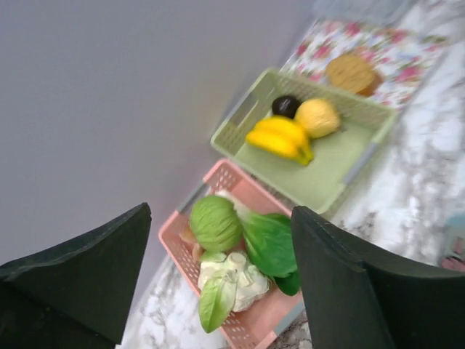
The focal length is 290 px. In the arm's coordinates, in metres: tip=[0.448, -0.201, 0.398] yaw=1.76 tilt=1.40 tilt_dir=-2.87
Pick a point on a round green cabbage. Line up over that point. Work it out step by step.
Round green cabbage: pixel (215, 225)
Going straight down, the gripper lands at: (346, 294)
Error right in the picture ≈ -0.165 m
Error up in the picture ≈ 0.104 m
Picture right, in the arm's axes = (cos(yaw), sin(yaw)) = (cos(1.76), sin(1.76)) = (-0.188, 0.982)
Picture up, in the arm's axes = (-sin(yaw), cos(yaw)) = (-0.982, -0.188)
Move = error right · picture right + error up · picture up = -0.165 · (-0.188, 0.982) + 0.104 · (-0.982, -0.188) = (-0.071, -0.182) m
New position = tip + move = (0.448, -0.201) + (-0.071, -0.182) = (0.377, -0.383) m
Length of the move = √((-0.071)² + (-0.182)²) = 0.195 m
Lined up before the move (within 0.02 m)? 0.195 ≥ 0.02, so no
